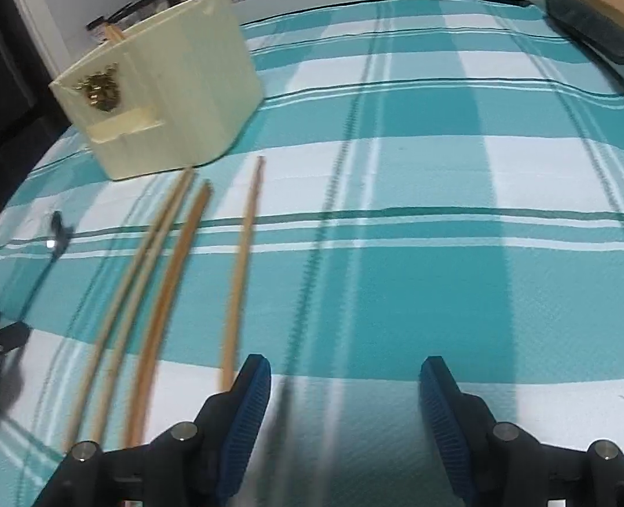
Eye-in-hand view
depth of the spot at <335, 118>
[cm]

27.4 centimeters.

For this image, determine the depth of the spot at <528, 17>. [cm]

38.1 centimeters.

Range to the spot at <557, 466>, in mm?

54 millimeters.

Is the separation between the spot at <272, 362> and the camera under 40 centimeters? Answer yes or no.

Yes.

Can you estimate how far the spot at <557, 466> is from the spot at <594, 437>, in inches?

2.9 inches.

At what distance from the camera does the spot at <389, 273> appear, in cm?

17.1 centimeters.

